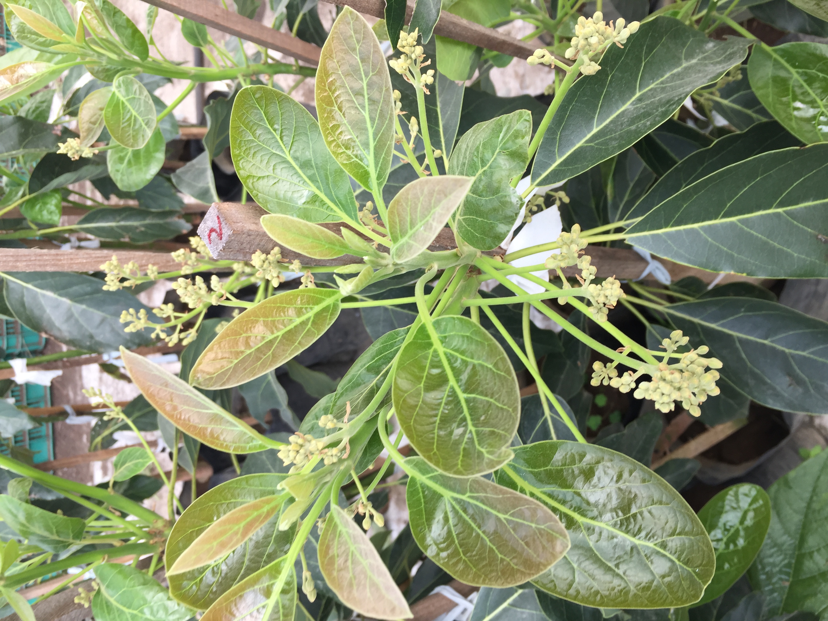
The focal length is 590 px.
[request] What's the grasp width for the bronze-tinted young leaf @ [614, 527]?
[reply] Somewhere near 0.079 m.
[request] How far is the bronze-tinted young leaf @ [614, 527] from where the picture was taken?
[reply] About 0.302 m from the camera.
